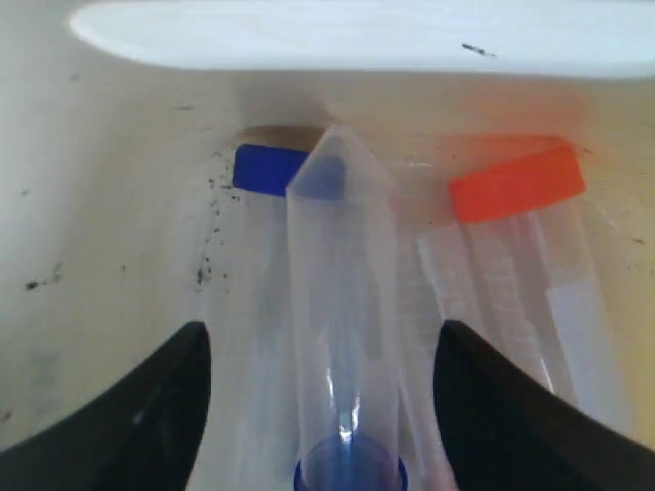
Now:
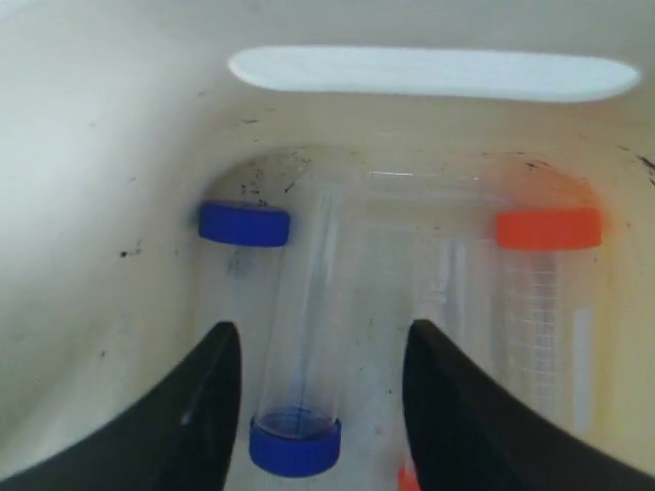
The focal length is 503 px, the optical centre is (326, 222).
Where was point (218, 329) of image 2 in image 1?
on the gripper
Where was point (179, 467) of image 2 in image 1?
on the gripper
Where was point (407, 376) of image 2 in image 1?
on the gripper
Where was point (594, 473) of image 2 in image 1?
on the gripper
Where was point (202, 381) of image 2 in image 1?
on the gripper
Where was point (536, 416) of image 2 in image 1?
on the gripper
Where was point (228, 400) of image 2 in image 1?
on the gripper
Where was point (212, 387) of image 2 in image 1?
on the gripper
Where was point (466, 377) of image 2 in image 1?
on the gripper
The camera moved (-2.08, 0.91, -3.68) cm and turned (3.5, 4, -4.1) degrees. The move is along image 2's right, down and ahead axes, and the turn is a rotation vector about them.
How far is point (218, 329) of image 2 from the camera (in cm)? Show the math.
In image 1: it moves with the camera, so can't triangulate
Depth ≈ 11.2 cm
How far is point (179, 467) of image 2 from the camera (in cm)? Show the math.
In image 1: it moves with the camera, so can't triangulate
Depth ≈ 6.9 cm
